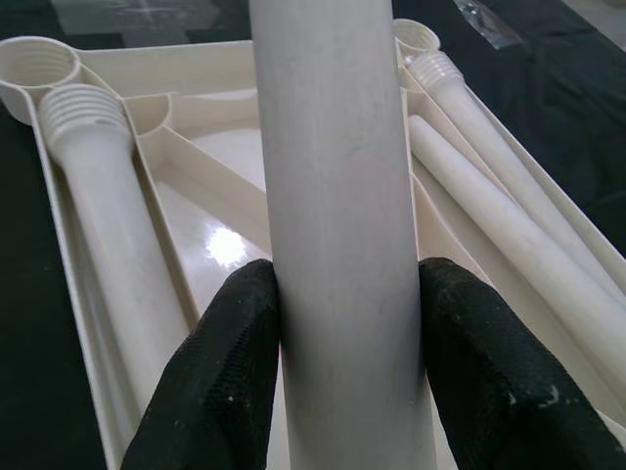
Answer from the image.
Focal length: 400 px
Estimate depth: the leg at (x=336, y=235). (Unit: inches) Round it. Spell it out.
three inches
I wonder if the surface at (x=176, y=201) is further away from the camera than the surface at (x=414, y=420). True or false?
true
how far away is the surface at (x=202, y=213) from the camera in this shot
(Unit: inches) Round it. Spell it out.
nine inches
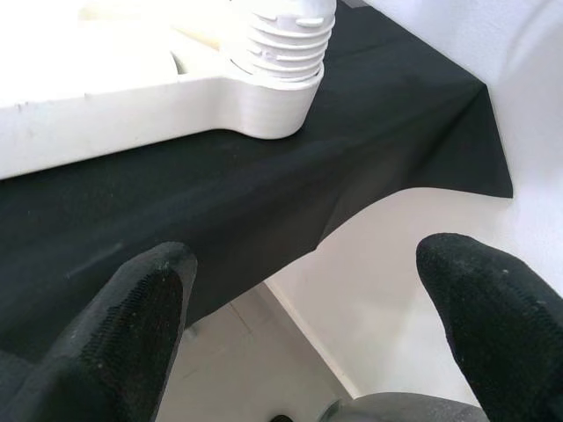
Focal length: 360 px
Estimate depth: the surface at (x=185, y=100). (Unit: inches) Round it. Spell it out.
eight inches
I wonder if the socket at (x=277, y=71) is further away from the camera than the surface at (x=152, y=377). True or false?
true
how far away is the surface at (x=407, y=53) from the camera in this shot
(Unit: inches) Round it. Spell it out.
fourteen inches
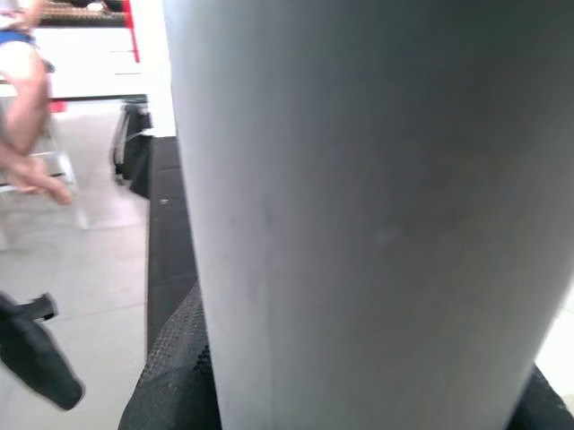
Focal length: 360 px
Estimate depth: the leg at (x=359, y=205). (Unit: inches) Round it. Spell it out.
two inches
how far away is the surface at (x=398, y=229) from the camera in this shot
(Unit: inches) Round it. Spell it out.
two inches
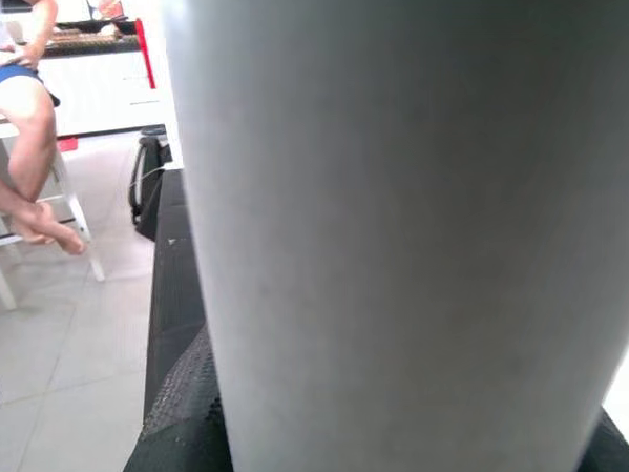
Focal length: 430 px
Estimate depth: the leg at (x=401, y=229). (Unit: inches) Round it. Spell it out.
two inches
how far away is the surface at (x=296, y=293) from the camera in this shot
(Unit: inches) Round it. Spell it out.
two inches
